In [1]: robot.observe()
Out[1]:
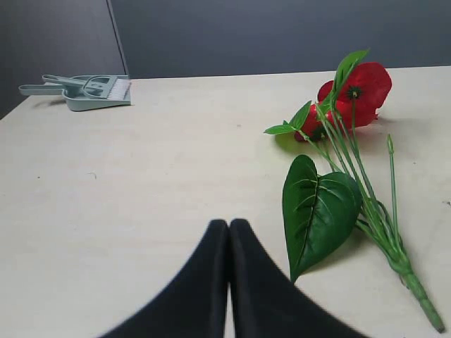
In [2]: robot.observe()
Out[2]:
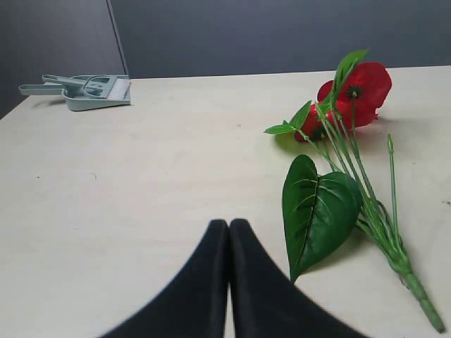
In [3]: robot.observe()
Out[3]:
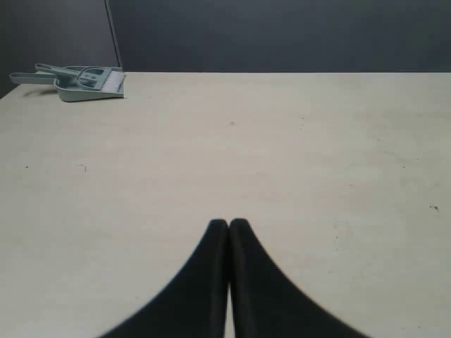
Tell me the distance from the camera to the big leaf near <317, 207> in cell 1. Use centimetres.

About 31.4 cm

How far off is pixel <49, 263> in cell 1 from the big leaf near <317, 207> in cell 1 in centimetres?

About 25.1 cm

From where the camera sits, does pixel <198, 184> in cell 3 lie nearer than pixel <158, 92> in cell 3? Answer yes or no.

Yes

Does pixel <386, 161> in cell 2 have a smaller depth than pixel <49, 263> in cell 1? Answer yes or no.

No

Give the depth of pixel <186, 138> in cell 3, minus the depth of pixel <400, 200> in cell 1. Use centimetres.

10.7 cm

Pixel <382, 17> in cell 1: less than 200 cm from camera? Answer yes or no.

Yes

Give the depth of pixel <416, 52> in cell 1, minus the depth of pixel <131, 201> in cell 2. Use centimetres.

40.7 cm

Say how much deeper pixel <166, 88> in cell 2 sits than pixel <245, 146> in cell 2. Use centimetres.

About 16.6 cm

